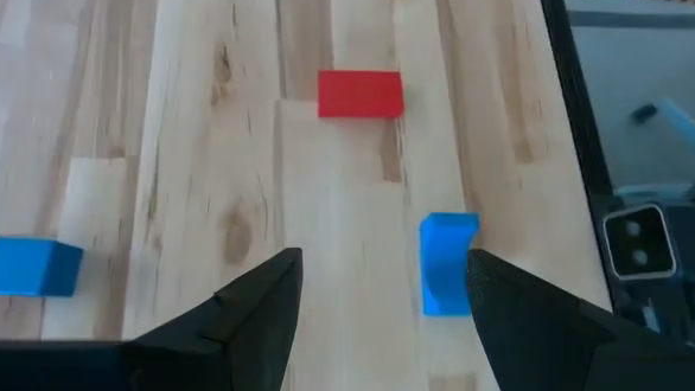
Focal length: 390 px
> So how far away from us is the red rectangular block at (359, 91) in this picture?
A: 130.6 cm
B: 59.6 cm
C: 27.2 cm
C
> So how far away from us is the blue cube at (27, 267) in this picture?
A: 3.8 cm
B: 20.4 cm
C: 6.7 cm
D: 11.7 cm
B
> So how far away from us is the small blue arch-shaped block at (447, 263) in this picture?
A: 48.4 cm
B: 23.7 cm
B
